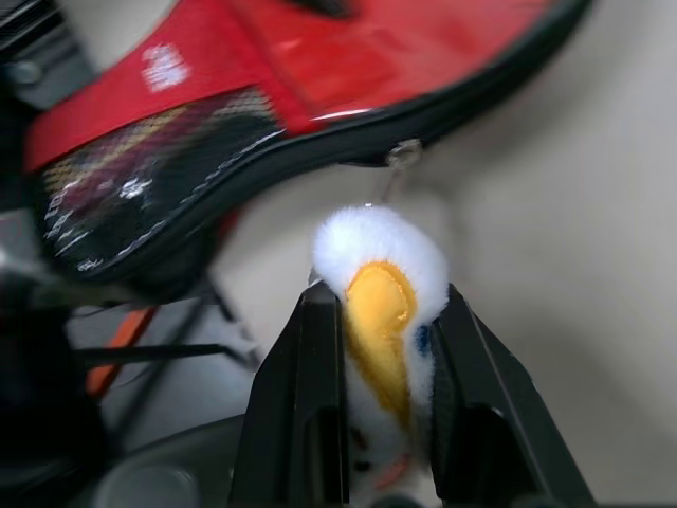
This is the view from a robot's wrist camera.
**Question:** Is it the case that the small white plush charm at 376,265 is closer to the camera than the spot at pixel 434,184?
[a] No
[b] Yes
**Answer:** [b] Yes

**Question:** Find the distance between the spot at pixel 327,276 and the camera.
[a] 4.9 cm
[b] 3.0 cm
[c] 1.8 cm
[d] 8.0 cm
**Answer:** [d] 8.0 cm

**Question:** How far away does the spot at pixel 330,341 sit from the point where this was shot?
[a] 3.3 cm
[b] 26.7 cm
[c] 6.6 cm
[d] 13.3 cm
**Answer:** [c] 6.6 cm

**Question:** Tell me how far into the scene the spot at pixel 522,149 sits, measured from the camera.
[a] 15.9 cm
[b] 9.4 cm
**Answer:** [a] 15.9 cm

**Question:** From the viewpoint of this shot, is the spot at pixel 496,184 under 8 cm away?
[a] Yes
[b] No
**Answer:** [b] No

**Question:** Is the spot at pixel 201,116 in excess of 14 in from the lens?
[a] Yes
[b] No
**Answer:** [b] No

